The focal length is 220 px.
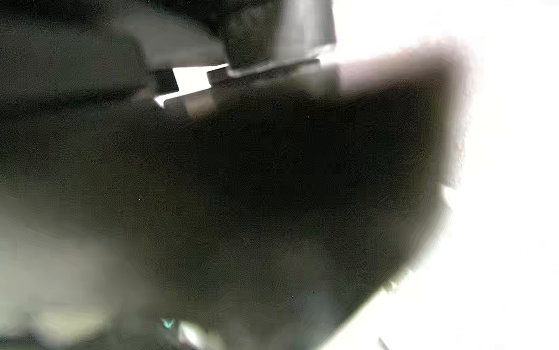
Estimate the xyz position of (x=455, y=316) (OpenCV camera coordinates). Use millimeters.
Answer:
(119, 90, 157)

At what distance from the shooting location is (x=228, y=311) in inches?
1.99

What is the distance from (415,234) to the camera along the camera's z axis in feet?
0.247

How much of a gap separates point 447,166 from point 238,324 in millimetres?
100

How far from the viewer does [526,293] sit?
0.481 feet

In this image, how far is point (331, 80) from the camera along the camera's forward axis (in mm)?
72

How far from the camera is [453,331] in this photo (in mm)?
154

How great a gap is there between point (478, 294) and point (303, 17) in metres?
0.201

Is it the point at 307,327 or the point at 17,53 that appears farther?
the point at 307,327

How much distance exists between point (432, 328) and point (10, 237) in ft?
0.705

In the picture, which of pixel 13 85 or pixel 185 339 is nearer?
pixel 13 85

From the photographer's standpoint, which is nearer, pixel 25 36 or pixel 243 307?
pixel 25 36

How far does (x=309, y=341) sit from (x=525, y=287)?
0.179m

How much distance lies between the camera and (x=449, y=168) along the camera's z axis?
9.9 cm

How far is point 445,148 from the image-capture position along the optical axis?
0.336ft

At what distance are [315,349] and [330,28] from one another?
69mm

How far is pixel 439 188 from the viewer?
0.090 meters

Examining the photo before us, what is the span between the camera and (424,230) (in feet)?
0.266

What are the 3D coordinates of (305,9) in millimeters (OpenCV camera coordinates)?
(5, -32, 46)

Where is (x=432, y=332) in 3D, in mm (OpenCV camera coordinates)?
(105, 101, 158)

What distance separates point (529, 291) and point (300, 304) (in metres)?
0.182
